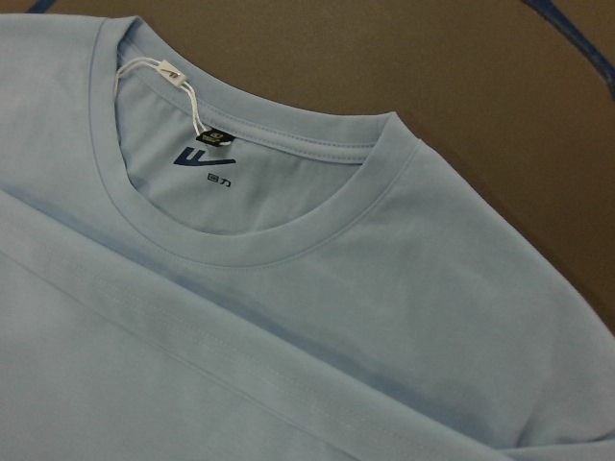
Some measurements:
The camera sees the dark neck label located at <216, 137> at a depth of 24.5 centimeters.
The range from the camera to the spot at pixel <367, 378> is 21.8 centimeters.
Seen from the camera, the spot at pixel <567, 42> lies at a depth of 20.8 centimeters.
Measured in 3D, the distance from the spot at pixel <567, 42> to the dark neck label located at <216, 137> is 18.0 centimeters.
The camera is separated from the spot at pixel <362, 402> by 21.5 centimeters.
Between the spot at pixel <362, 402> and the spot at pixel <192, 69>, the distance is 20.0 centimeters.
Taking depth into account, the spot at pixel <55, 213> and the spot at pixel <271, 282> are 13.9 centimeters apart.
